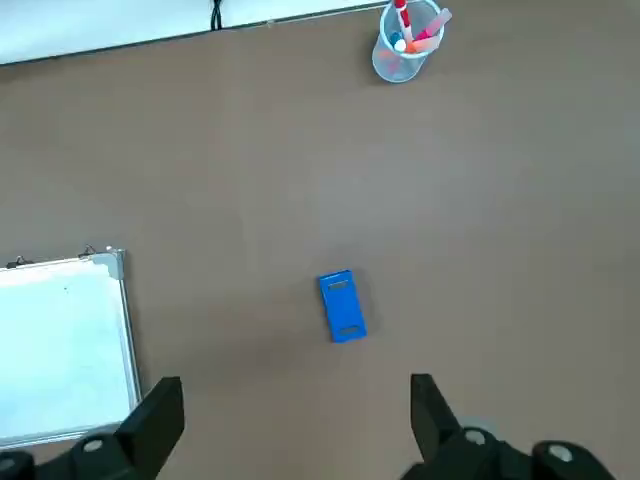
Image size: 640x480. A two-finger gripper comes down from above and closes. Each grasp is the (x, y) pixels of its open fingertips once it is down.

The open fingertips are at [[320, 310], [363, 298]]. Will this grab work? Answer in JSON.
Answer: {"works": true}

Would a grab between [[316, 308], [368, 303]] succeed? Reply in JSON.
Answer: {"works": true}

